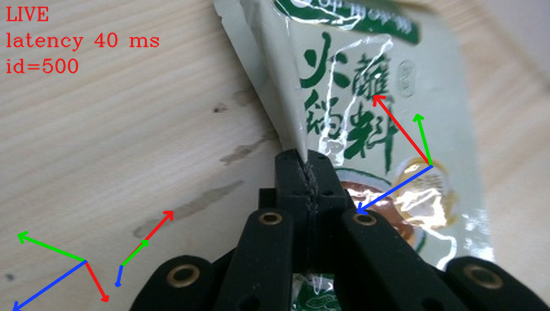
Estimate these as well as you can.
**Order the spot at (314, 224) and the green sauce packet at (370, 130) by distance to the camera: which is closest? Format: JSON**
{"value": "spot at (314, 224)"}

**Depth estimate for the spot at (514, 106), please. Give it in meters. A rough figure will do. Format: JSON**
{"value_m": 0.15}

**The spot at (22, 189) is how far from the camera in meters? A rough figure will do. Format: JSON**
{"value_m": 0.11}

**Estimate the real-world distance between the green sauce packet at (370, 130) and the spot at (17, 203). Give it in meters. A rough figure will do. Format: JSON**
{"value_m": 0.15}

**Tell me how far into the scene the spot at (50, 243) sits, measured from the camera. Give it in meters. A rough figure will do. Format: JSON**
{"value_m": 0.11}

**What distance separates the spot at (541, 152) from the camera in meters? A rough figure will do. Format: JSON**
{"value_m": 0.14}

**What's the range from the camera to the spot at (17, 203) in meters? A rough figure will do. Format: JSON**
{"value_m": 0.11}

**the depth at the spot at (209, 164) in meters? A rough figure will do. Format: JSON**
{"value_m": 0.12}

